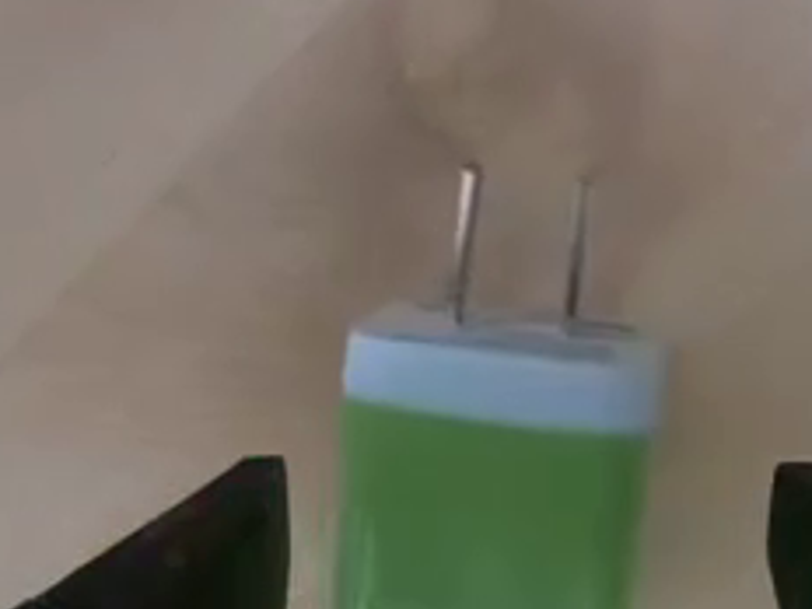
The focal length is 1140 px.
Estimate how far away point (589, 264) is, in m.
0.138
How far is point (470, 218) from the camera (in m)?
0.140
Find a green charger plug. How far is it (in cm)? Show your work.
Location: (502, 407)
Endpoints: (344, 425), (646, 464)
Size in the image = sqrt((646 - 344)^2 + (464 - 425)^2) = 305 px
True size ≈ 3.0 cm
Distance from the camera = focal length * true size / size in the image = 1140 * 3.0 / 305 = 11.2 cm
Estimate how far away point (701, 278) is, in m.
0.136
